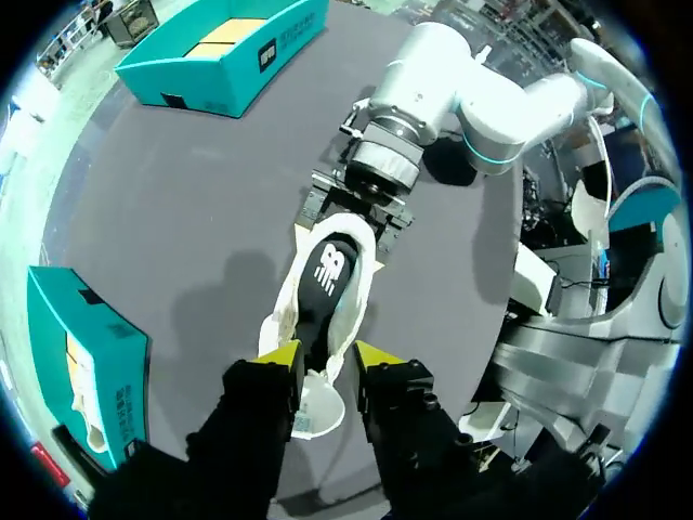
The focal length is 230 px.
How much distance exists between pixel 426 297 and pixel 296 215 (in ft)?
0.782

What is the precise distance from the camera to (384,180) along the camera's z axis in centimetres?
19.3

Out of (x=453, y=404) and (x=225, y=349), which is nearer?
(x=225, y=349)

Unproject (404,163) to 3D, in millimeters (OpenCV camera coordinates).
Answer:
(59, -85, 185)

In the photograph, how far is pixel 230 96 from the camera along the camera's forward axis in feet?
0.845

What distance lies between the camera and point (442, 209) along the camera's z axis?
36.2 cm

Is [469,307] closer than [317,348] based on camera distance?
No

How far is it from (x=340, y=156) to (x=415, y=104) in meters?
0.162

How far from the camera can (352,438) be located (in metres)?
0.311

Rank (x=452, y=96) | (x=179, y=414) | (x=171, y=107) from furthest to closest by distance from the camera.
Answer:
1. (x=171, y=107)
2. (x=179, y=414)
3. (x=452, y=96)

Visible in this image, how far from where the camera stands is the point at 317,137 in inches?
13.21

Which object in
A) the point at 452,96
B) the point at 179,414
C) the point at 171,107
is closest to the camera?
the point at 452,96

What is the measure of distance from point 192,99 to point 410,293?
1.638 ft

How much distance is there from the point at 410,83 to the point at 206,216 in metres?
0.329

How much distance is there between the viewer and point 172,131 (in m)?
0.292

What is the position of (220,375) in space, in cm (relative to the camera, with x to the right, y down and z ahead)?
(-18.2, 18.0, 28.8)

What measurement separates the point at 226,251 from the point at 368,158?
234 mm

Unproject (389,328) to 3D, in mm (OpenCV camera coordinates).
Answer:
(78, 107, 334)

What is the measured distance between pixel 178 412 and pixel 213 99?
1.771 ft

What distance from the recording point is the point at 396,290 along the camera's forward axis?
0.339 meters

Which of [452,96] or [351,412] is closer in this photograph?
[452,96]

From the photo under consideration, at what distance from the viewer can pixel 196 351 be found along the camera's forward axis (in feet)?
0.930

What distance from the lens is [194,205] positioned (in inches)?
11.71
